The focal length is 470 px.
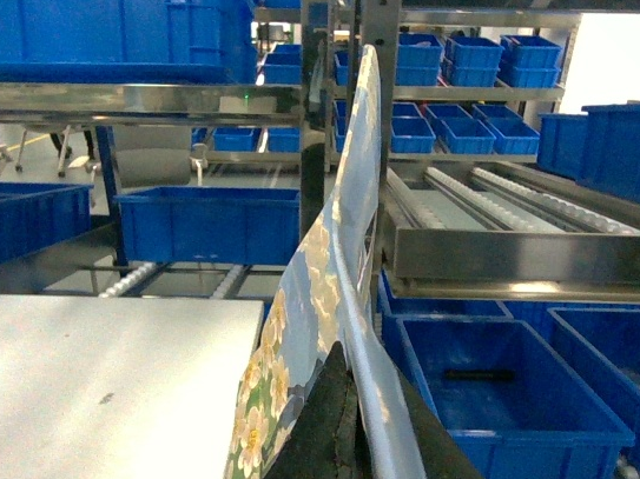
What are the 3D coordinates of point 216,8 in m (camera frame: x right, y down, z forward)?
(-0.134, -0.300, 0.615)

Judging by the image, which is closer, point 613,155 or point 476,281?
point 476,281

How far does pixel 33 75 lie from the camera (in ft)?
2.120

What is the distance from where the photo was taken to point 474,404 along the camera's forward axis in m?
1.126

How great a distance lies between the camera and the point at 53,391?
57.4 centimetres

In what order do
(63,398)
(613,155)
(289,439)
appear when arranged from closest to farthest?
(289,439)
(63,398)
(613,155)

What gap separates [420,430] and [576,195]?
109.1cm

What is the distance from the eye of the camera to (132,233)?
1163mm

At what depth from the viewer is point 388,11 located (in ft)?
2.126

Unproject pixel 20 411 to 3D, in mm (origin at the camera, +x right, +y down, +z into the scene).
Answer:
(-349, 201, 539)

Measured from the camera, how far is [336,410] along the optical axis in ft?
0.246

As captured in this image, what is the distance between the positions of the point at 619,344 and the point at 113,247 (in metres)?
1.478

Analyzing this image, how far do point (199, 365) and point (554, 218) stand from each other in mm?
748

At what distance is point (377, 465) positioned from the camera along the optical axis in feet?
0.226

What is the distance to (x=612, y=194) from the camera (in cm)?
92.5

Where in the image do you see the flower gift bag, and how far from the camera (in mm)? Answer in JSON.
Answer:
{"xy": [317, 310], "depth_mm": 120}

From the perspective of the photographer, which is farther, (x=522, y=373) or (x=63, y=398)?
(x=522, y=373)

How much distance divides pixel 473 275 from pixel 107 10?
0.603 m
